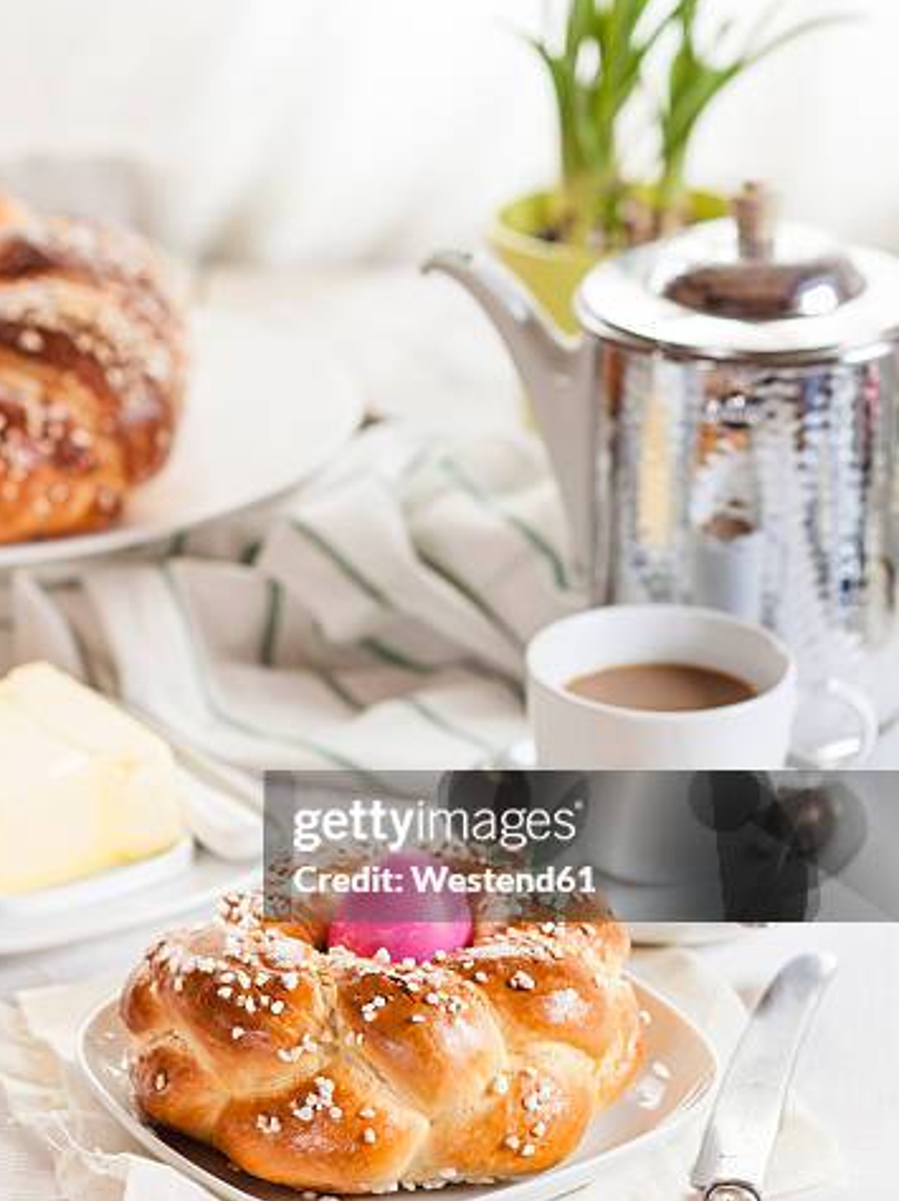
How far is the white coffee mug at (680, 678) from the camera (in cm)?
122.2
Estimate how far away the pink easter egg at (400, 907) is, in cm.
110.5
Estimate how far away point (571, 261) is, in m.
1.617
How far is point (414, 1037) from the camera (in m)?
1.085
